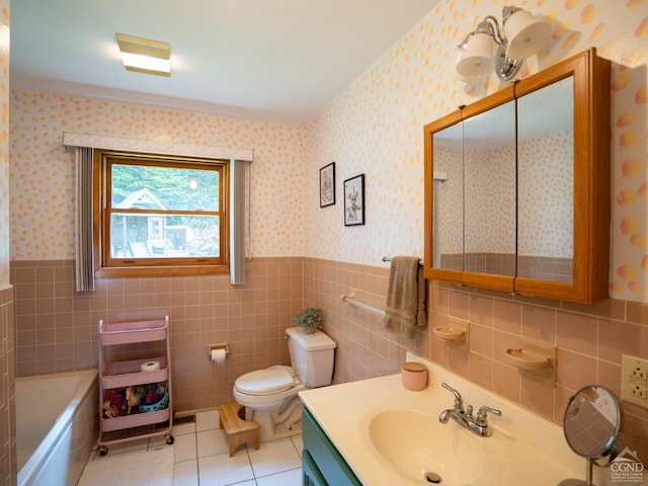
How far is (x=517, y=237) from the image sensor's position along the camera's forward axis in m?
1.08

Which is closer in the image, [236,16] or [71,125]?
[236,16]

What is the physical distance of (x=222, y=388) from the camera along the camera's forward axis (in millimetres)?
2852

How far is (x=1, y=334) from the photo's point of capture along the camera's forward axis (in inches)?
44.5

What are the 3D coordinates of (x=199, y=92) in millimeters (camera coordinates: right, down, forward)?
(-906, -1098, 2412)

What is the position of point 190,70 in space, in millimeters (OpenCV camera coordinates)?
(-843, -1093, 2092)

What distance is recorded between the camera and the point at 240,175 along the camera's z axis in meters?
2.82

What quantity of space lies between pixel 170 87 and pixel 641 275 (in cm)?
268

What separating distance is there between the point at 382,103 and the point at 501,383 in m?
1.52

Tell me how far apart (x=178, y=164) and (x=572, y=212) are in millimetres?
2736

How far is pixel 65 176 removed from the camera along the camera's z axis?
7.95 ft

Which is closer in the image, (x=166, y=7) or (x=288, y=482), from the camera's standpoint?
(x=166, y=7)

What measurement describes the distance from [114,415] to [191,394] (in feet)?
1.93

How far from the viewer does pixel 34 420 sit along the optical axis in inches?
85.3

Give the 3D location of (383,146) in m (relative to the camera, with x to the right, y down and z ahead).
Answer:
(0.34, -0.55, 1.89)

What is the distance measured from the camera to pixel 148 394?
8.05ft

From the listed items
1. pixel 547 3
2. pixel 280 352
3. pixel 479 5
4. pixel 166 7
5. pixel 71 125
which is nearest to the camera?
pixel 547 3

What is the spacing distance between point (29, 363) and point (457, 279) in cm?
295

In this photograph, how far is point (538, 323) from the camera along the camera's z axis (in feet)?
3.41

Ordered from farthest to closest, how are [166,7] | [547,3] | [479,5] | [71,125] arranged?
[71,125]
[166,7]
[479,5]
[547,3]

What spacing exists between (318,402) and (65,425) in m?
1.50

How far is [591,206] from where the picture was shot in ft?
2.78

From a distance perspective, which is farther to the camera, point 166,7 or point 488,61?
point 166,7
